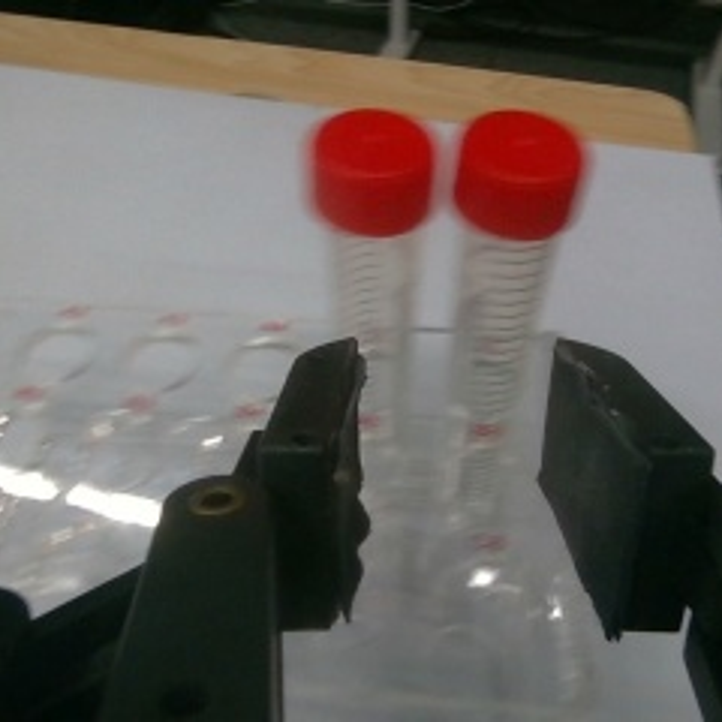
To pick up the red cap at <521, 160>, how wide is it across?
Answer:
My estimate is 1.8 centimetres.
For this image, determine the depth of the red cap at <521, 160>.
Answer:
Looks like 9.6 centimetres.
